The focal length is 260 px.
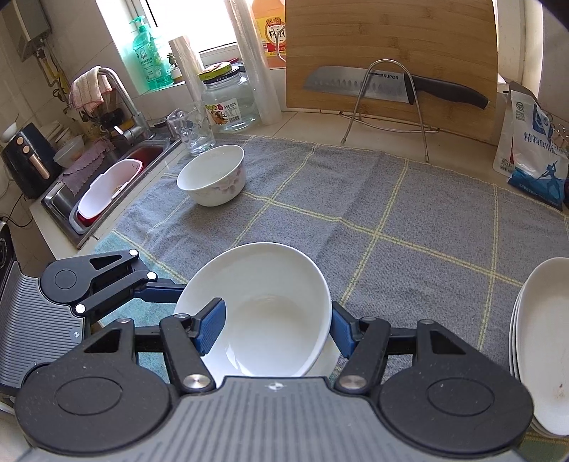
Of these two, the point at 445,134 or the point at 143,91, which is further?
the point at 143,91

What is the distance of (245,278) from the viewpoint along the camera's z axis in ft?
0.56

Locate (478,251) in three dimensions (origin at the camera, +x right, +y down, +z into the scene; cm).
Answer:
(23.3, 1.0, 23.8)

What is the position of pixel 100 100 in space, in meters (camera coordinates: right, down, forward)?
(-0.491, -0.402, 0.543)

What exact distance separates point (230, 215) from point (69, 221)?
513 mm

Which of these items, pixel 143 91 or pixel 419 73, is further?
pixel 143 91

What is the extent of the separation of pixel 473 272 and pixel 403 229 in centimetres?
9.9

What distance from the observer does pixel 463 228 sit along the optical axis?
0.858 feet

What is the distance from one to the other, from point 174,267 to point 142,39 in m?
0.79

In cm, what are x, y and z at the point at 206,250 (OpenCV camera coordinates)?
(-9.0, 1.0, 33.7)

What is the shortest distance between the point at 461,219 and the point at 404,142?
0.601 ft

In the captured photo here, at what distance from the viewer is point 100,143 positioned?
89.2cm

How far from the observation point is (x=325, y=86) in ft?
1.23

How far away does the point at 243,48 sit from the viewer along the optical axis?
40.0 cm

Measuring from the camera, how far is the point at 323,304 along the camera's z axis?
5.17 inches

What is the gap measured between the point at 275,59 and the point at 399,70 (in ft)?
0.92

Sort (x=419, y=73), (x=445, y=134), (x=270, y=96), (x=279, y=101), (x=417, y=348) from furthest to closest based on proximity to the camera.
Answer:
1. (x=279, y=101)
2. (x=270, y=96)
3. (x=445, y=134)
4. (x=419, y=73)
5. (x=417, y=348)

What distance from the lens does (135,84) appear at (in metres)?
0.71

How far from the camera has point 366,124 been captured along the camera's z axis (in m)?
0.45

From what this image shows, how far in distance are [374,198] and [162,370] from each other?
1.074 ft

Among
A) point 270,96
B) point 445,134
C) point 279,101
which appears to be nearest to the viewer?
point 445,134

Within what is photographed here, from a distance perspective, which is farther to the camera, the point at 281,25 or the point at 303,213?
the point at 281,25

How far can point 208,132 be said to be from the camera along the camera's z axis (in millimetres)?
490
